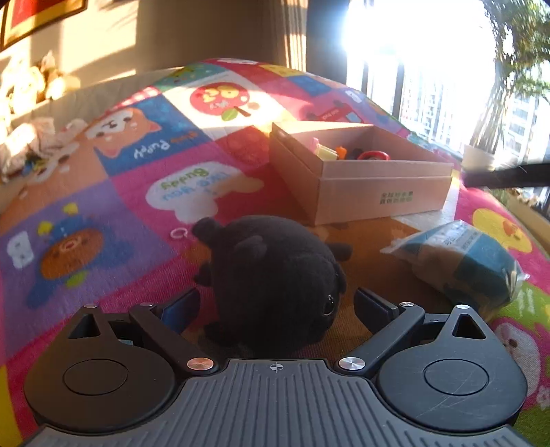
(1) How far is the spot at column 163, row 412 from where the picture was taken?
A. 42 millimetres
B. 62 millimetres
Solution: A
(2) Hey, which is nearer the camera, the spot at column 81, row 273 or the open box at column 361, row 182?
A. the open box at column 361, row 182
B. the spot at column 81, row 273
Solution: B
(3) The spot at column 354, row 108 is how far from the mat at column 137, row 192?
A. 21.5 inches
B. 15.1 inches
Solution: A
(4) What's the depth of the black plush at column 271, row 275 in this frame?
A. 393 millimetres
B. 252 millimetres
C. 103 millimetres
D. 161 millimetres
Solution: C
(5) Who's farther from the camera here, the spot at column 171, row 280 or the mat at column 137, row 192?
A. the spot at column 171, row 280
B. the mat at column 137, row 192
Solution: B
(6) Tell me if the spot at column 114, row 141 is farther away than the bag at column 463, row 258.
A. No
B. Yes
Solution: B
